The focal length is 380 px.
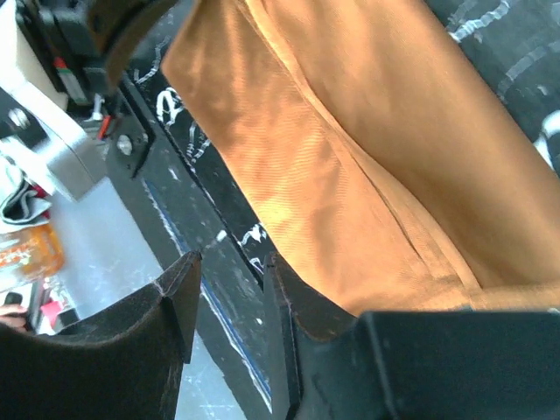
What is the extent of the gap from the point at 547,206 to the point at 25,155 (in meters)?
0.200

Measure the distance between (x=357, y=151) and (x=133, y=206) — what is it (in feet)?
0.930

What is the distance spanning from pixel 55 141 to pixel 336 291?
7.04 inches

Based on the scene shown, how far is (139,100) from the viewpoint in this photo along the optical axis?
345 millimetres

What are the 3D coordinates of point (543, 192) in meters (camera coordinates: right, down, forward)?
(0.101, -0.007, 0.153)

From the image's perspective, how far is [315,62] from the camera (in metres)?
0.198

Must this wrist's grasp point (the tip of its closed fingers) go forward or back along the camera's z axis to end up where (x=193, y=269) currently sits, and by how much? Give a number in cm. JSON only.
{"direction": "back", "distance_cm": 2.4}

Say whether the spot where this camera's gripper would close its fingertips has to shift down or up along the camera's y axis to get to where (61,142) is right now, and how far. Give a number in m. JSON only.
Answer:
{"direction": "up", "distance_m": 0.046}

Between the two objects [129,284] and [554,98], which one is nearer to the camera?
[554,98]

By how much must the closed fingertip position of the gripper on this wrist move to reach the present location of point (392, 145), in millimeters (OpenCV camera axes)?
(73, -50, 37)

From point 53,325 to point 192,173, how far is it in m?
0.577

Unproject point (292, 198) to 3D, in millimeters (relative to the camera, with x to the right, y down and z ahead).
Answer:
(8, -8, 248)

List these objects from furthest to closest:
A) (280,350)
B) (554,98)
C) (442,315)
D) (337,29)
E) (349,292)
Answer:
(349,292) → (337,29) → (554,98) → (280,350) → (442,315)

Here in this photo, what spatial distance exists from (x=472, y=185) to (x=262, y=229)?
0.146 meters

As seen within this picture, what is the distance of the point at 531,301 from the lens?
16.0 cm

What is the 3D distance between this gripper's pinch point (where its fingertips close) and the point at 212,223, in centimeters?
17.7

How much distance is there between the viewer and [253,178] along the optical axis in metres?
0.259

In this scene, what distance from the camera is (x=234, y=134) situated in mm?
259

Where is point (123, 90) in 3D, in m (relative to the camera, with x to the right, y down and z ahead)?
(-0.149, -0.114, 0.350)

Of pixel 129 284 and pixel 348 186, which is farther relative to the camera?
pixel 129 284

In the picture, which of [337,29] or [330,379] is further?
[337,29]

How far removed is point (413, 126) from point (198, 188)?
0.197 m

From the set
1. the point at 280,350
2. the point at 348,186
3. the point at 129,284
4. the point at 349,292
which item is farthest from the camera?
the point at 129,284

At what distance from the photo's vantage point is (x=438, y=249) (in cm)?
18.8

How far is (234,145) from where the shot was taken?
261 mm

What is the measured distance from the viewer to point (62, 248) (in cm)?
61.7

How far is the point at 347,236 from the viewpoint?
0.752ft
